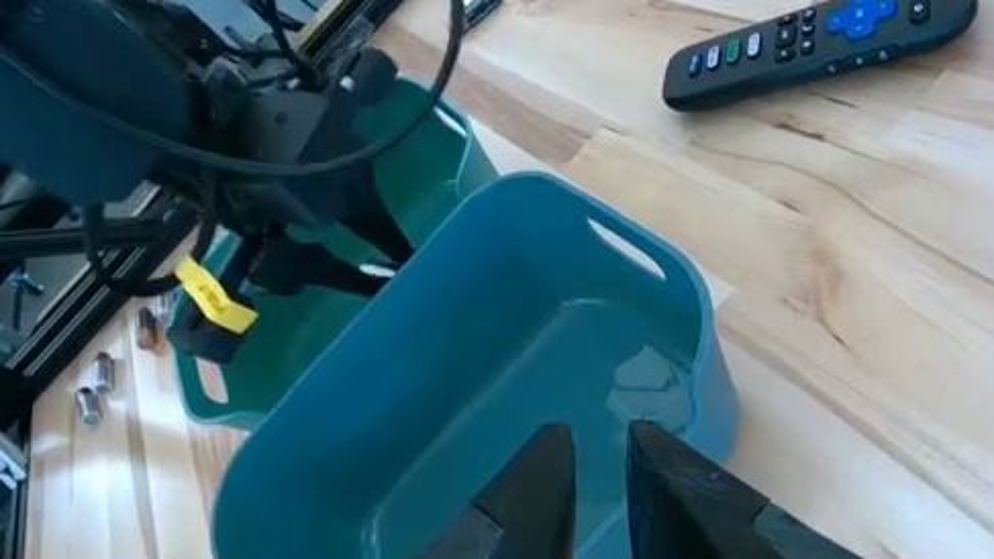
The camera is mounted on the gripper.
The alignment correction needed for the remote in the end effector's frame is 14.7 cm right and 8.6 cm up.
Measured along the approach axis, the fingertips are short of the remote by 22.4 cm.
